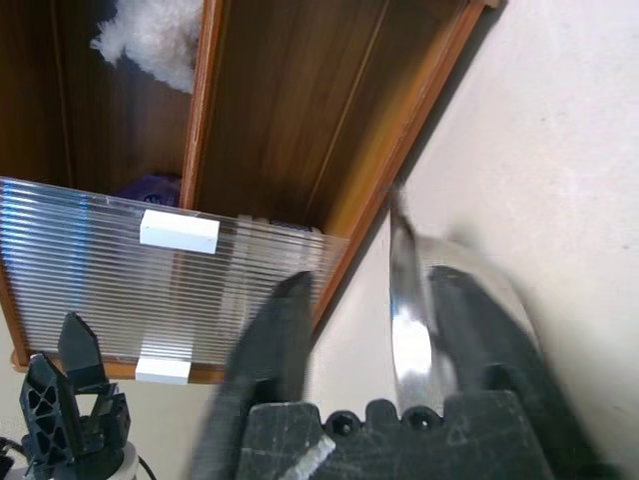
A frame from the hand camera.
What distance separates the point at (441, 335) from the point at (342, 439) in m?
0.045 m
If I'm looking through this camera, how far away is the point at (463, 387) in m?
0.086 m
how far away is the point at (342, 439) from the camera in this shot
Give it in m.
0.062 m
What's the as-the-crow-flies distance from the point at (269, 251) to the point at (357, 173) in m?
0.117 m
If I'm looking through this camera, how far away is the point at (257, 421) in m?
0.065 m
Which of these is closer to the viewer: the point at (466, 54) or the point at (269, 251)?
the point at (466, 54)
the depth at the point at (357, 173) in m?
0.393 m
